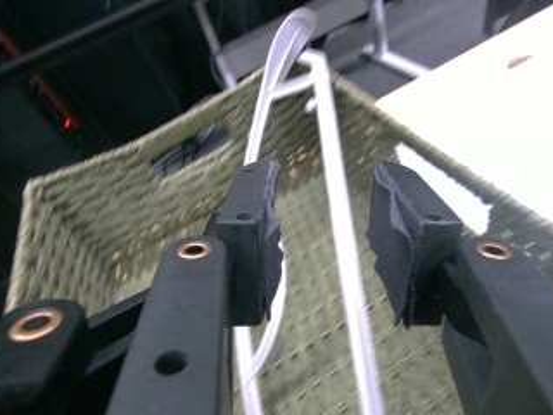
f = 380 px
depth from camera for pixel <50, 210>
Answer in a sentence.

Pixel <50, 210> is at a depth of 0.327 metres.

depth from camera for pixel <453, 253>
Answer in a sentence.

Pixel <453, 253> is at a depth of 0.080 metres.

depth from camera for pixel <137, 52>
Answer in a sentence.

Pixel <137, 52> is at a depth of 1.476 metres.

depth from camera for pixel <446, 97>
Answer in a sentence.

Pixel <446, 97> is at a depth of 0.441 metres.

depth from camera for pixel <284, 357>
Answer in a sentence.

Pixel <284, 357> is at a depth of 0.266 metres.

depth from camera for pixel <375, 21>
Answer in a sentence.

Pixel <375, 21> is at a depth of 1.654 metres.

